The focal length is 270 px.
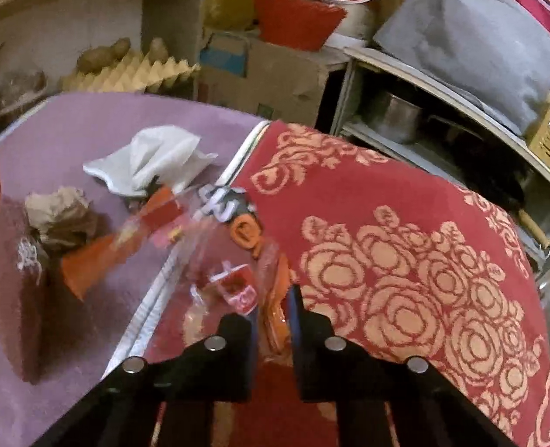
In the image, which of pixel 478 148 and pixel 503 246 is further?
pixel 478 148

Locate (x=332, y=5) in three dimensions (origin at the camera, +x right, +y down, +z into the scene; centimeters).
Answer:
(16.0, -60.3, 54.9)

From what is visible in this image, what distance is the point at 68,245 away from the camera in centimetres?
12.6

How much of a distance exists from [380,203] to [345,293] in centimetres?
10.0

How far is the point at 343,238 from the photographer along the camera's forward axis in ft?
0.60

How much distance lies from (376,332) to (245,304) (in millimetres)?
81

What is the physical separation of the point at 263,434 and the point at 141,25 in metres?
0.93

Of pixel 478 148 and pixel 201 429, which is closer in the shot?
pixel 201 429

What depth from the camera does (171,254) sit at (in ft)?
0.50

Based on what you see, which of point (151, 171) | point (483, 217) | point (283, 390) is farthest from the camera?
point (483, 217)

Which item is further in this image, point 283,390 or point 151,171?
point 151,171

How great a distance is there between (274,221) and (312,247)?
0.03 metres

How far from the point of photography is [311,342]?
0.08 m

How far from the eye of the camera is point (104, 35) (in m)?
0.49

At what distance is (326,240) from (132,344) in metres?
0.14

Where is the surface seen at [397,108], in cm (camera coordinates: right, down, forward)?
(30.7, -28.9, 58.3)

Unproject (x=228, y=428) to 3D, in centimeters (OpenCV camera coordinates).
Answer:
(-2.1, 9.3, 9.4)

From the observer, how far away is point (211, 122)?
247mm

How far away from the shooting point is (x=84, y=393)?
88mm

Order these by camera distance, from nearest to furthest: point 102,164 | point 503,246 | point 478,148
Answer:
point 102,164, point 503,246, point 478,148

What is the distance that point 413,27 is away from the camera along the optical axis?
506 mm

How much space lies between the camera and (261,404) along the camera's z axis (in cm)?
10.6

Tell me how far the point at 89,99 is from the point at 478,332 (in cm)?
49.0
